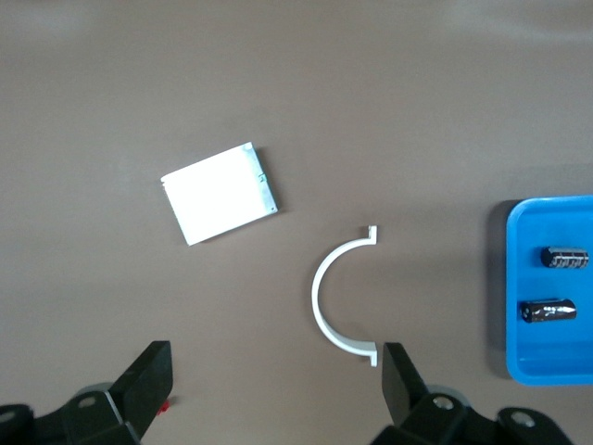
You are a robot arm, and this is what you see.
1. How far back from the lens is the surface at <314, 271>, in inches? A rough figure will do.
21 in.
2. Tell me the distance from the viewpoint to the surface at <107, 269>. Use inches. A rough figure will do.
21 in.
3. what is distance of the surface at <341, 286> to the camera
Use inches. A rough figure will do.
21 in.
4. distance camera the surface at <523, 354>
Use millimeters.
524 mm.
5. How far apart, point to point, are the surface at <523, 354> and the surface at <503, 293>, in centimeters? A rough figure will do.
10 cm.
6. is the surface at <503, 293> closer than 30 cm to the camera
No.
